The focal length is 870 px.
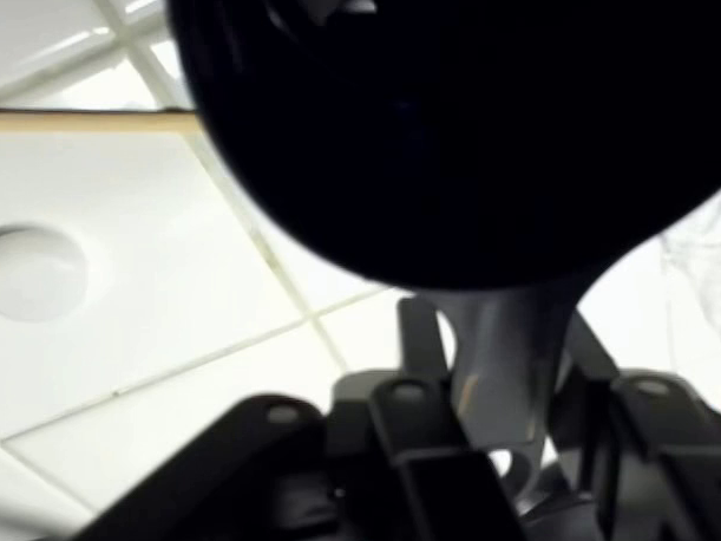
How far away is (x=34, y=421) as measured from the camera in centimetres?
27.6

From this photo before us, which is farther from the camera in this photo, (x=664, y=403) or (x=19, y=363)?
(x=19, y=363)

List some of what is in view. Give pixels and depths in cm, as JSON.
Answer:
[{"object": "held cup", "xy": [517, 149], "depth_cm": 14.9}]

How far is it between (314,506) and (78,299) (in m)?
0.139

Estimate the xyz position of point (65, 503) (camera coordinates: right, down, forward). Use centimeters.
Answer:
(-10.8, 8.5, 31.6)

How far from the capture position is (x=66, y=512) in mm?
320

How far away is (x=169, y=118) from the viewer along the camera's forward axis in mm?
200

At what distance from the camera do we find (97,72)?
0.188 m

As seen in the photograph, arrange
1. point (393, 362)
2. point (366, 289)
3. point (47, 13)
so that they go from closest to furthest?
point (47, 13) → point (366, 289) → point (393, 362)

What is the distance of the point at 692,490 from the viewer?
0.099m

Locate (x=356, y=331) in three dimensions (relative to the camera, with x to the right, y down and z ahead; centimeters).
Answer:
(-0.1, 1.9, 27.8)

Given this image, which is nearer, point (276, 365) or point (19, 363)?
point (19, 363)

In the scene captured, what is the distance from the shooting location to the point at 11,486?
30.0 centimetres

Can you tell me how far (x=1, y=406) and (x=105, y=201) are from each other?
92mm

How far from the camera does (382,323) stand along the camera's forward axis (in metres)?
0.279

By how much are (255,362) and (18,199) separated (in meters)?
0.098

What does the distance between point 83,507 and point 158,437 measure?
0.167 feet

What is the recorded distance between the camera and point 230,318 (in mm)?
260
